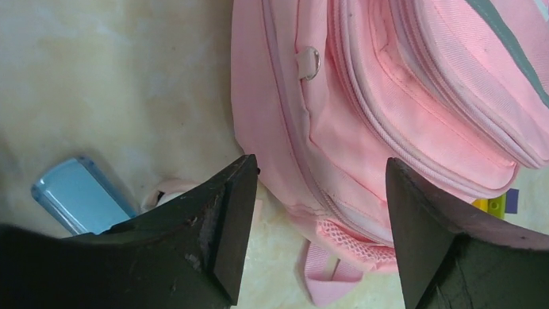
The zip slider: how far in front of the fingers, along the direction the hand points? Answer: 3.7 centimeters
Looking at the image, how far left or right of the fingertips is the zip slider? Answer: Left: 0.5 centimeters
